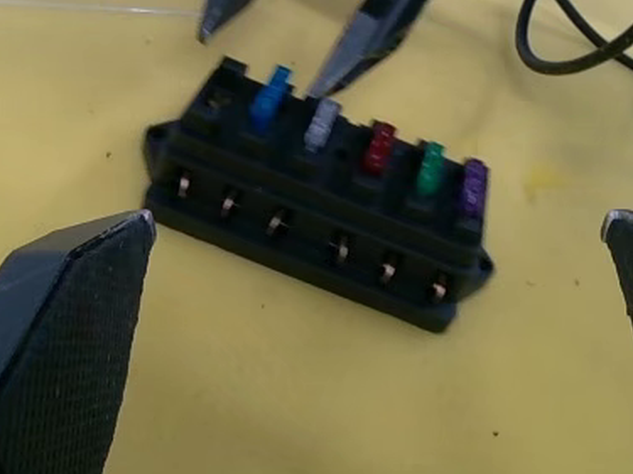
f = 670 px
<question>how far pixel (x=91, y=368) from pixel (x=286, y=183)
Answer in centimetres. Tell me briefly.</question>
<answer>Looks like 11.3 cm.</answer>
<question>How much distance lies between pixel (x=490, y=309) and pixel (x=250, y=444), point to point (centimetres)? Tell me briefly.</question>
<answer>I'd say 9.2 cm.</answer>
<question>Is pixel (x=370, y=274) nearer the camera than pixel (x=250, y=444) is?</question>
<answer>nope</answer>
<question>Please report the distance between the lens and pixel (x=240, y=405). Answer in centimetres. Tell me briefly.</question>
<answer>The camera is 17.1 cm from pixel (x=240, y=405).</answer>
